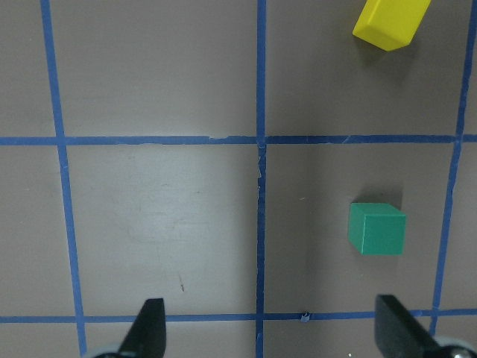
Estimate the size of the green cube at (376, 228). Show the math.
Actual size ≈ 6.4 cm
Opposite edges: (349, 227), (405, 230)
Apparent size = √((405 - 349)² + (230 - 227)²) = 56 px
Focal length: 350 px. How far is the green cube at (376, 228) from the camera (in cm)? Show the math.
Depth = focal length × actual size / apparent size = 350 × 6.4 / 56 = 40.0 cm
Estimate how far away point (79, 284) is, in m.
0.453
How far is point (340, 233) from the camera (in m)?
0.446
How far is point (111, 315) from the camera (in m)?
0.463
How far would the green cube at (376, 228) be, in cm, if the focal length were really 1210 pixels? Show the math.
Depth = focal length × actual size / apparent size = 1210 × 6.4 / 56 = 138.3 cm
